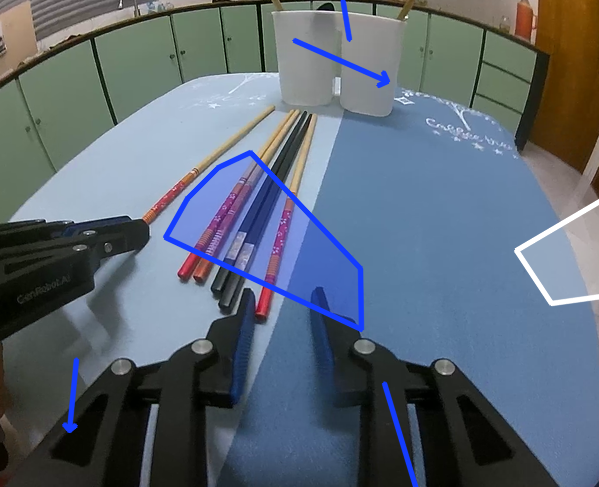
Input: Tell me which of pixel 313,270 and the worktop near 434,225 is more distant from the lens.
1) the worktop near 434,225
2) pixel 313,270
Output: 1
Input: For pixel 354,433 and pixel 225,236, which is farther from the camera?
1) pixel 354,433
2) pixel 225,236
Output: 2
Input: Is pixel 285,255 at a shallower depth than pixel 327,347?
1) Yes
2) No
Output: 2
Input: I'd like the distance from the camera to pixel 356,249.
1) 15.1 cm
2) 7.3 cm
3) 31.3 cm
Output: 1
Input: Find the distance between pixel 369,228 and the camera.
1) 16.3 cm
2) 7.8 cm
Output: 1
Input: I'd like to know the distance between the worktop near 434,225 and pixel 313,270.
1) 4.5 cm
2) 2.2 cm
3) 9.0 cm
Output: 3
